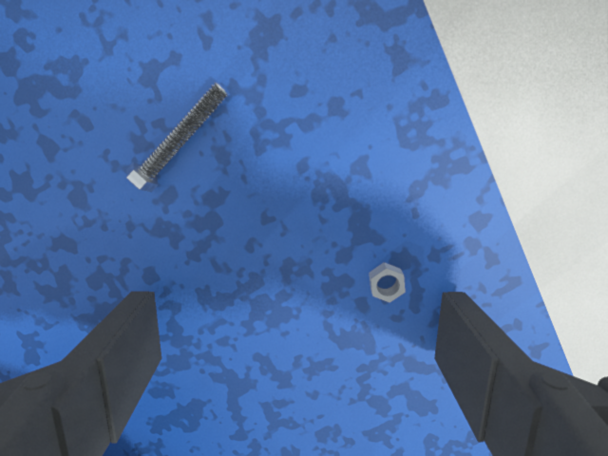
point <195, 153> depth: 12 cm.
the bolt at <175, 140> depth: 11 cm.
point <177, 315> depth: 13 cm.
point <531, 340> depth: 13 cm.
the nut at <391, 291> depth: 12 cm.
